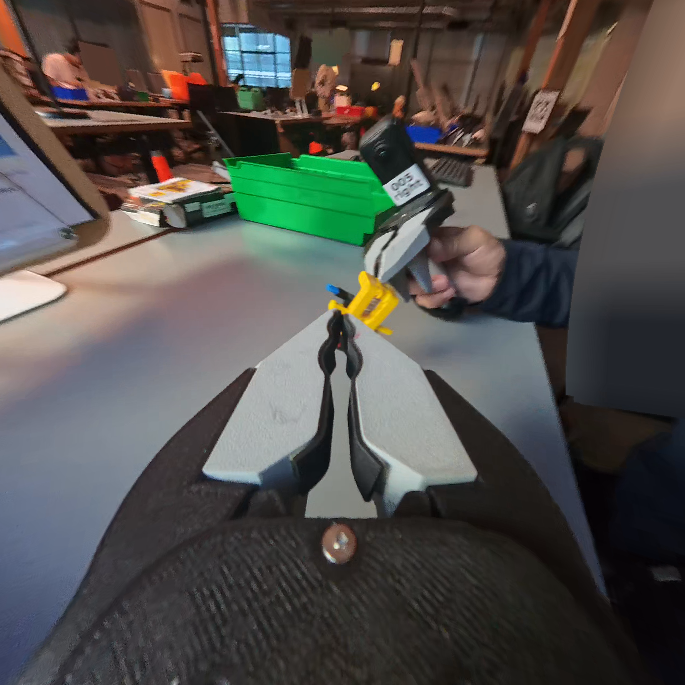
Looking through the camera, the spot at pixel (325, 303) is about 35.9 cm away.
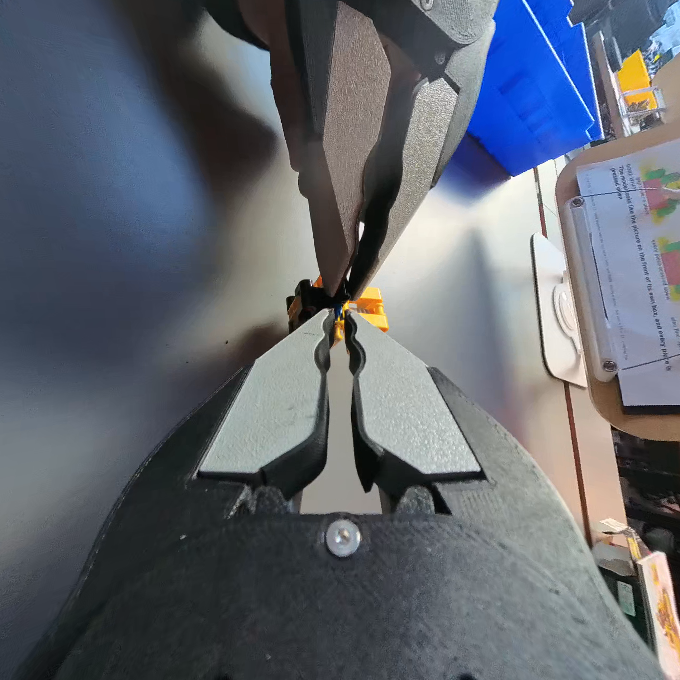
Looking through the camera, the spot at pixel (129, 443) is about 12.9 cm away.
